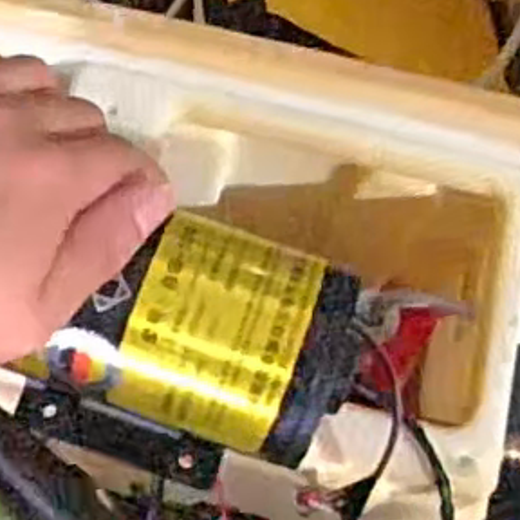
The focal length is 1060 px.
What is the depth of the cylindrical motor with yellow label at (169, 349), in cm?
38.1
